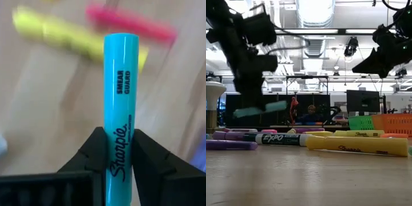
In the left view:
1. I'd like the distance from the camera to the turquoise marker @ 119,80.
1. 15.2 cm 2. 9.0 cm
2
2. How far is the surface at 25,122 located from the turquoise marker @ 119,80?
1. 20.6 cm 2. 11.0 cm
2
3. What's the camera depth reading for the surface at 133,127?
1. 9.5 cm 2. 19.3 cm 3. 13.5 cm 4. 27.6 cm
1
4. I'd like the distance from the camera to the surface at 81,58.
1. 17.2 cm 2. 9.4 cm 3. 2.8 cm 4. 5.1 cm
1
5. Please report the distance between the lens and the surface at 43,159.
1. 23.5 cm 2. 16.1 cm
2
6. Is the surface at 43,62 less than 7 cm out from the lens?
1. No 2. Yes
1
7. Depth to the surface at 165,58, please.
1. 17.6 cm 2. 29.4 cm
1
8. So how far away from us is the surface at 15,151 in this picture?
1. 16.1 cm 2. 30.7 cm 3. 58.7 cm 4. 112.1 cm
1
